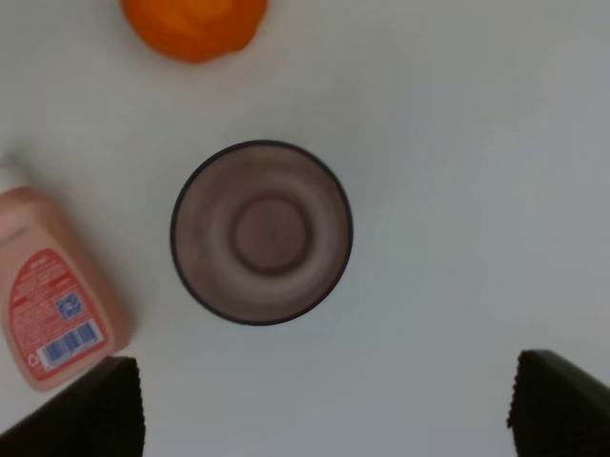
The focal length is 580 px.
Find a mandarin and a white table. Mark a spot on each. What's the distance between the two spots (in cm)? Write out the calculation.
Mandarin: at (195, 23), depth ≈ 26.9 cm
White table: at (457, 143), depth ≈ 32.4 cm
Difference in the image plane ≈ 14.3 cm
Depth difference = 32.4 - 26.9 = 5.5 cm
Total distance = √(difference in the image plane² + depth difference²) = √(14.3² + 5.5²) = 15.3 cm
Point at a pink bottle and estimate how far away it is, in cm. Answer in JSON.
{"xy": [52, 305], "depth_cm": 28.3}
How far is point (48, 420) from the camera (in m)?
0.093
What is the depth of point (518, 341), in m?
0.331
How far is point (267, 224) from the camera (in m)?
0.317
